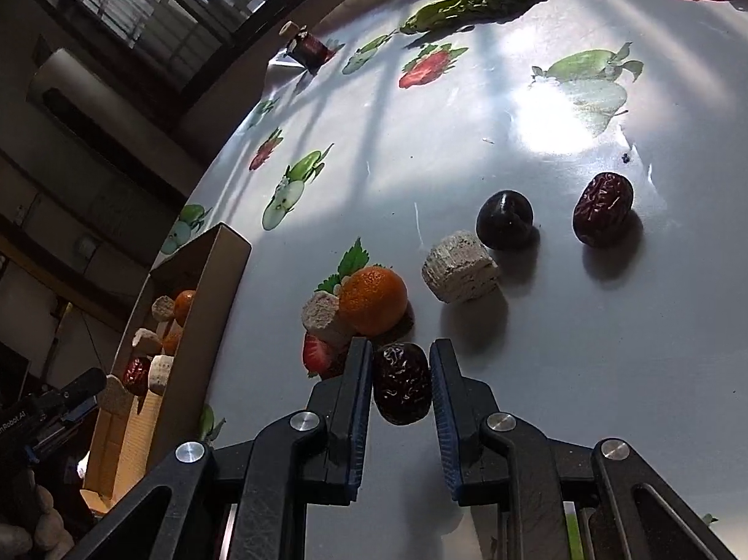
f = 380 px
[request] To close the gap between the orange at column 372, row 296 and the dark wrinkled date at column 604, row 205 by moving only the orange at column 372, row 296, which way should the arm slide it in the image, left or right?
[reply] right
[request] If the dark wrinkled date at column 604, row 205 were pulled directly toward the orange at column 372, row 296, would it move to the left or right in the image?
[reply] left
[request] If you swept your eyes down from the top edge of the picture, which of the dark wrinkled date at column 604, row 205 or the orange at column 372, row 296 would you come to first?
[reply] the dark wrinkled date
